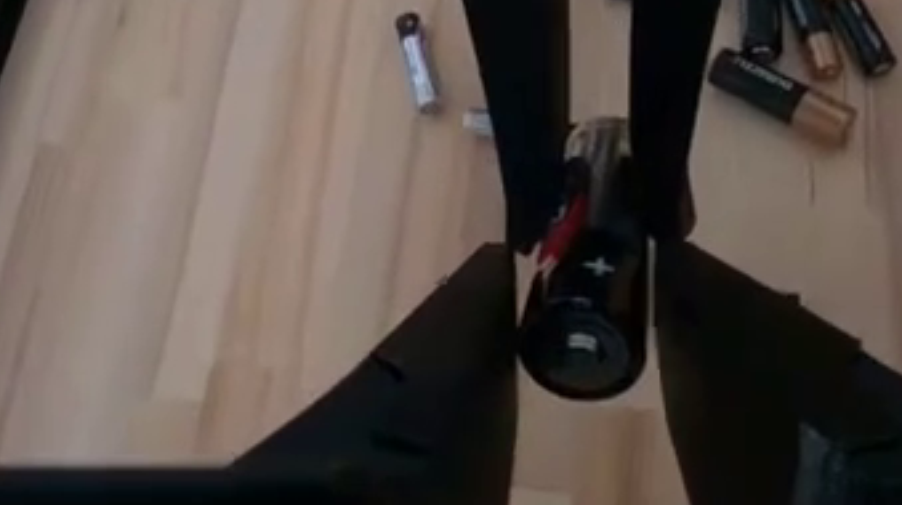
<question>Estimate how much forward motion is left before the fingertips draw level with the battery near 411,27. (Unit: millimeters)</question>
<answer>237 millimeters.</answer>
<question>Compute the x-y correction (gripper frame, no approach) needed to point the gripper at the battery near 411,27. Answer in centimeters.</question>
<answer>Left 4.4 centimeters, then down 2.2 centimeters.</answer>
